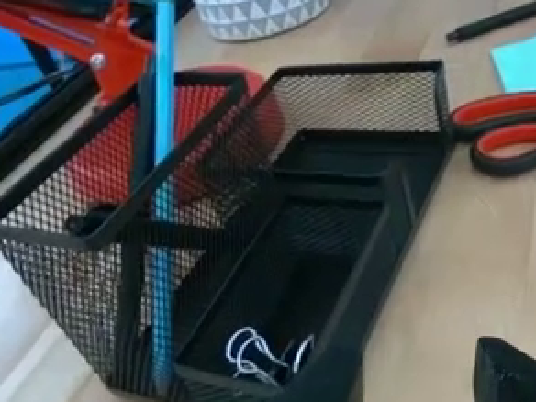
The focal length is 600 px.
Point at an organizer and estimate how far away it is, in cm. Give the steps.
Location: (256, 239)
Opposite edges: (177, 103), (364, 341)
Span in the image = √((364 − 177)² + (341 − 103)²) = 303 px
Real span ≈ 13.3 cm
Depth = focal length × real span / span in the image = 600 × 13.3 / 303 = 26.3 cm
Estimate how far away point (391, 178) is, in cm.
26.2
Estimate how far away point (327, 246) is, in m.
0.295
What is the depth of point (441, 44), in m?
0.454
